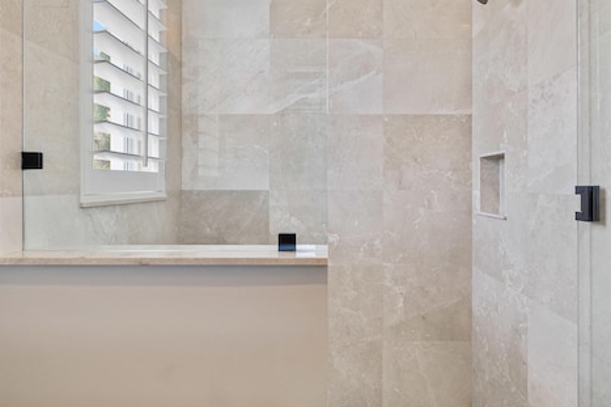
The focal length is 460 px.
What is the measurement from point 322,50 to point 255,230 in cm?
57

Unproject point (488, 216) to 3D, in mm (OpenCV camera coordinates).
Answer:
(735, 51, 1842)

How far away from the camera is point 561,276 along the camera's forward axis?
127 centimetres

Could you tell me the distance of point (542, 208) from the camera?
1392mm

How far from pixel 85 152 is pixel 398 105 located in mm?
1276

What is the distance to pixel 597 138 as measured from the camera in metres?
1.07

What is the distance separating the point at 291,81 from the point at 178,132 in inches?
15.0

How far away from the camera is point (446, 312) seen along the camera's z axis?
80.8 inches

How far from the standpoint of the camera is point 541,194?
4.58 feet

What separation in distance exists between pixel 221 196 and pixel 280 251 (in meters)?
0.39

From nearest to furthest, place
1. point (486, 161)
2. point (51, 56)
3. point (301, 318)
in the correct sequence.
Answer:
point (301, 318) < point (51, 56) < point (486, 161)

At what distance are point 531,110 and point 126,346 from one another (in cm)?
133

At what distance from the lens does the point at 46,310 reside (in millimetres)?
1091

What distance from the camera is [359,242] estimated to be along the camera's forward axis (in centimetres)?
207

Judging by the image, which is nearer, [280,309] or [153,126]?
[280,309]

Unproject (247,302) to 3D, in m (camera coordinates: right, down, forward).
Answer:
(-0.13, 0.22, 1.05)

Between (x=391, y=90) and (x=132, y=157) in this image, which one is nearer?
(x=132, y=157)

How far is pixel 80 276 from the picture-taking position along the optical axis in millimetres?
1077

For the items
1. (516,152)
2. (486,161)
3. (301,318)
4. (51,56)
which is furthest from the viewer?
(486,161)

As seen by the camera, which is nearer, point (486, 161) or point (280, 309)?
point (280, 309)

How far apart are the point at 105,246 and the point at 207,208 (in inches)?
11.9

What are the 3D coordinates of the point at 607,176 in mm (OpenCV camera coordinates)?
(696, -64, 1045)

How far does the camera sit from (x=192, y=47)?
1.42 meters
